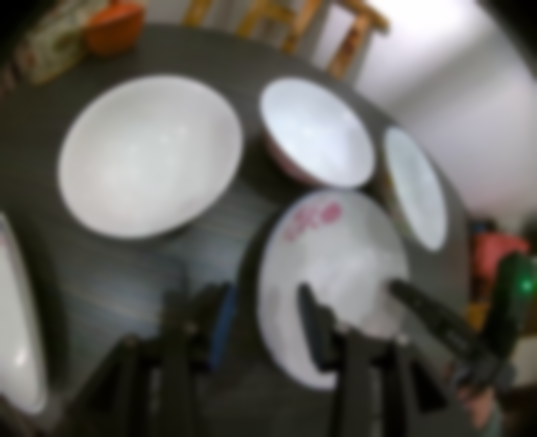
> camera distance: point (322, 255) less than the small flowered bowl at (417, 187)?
yes
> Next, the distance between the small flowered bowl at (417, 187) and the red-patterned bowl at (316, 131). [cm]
16.9 cm
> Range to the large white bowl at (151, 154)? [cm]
12.2 cm
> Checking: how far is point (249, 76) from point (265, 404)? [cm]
34.8 cm
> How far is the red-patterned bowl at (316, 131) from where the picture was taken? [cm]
18.0 cm
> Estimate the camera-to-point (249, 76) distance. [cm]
19.9 cm
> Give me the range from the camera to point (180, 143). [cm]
12.2 cm
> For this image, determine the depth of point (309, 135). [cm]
18.1 cm
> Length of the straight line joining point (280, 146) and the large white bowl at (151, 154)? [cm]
9.0 cm
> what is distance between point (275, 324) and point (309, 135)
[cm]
16.9 cm
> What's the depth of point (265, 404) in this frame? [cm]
13.1 cm
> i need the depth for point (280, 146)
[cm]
12.5 cm
